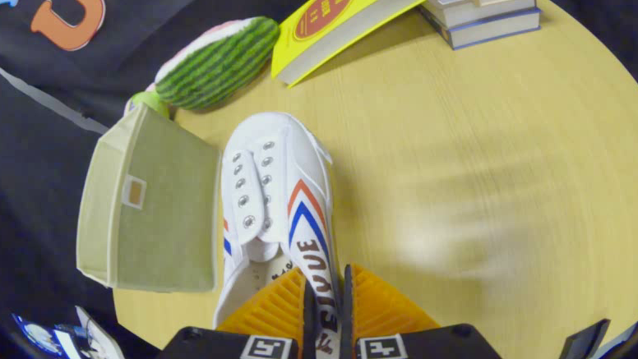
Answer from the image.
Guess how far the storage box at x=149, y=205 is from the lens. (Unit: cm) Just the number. 28.7
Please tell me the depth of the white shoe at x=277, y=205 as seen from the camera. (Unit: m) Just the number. 0.163
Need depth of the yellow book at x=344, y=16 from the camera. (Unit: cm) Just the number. 28.9
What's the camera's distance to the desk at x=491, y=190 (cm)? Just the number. 22.7
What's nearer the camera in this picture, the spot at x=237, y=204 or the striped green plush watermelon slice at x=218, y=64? spot at x=237, y=204
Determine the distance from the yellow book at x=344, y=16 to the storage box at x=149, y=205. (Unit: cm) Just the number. 38.5
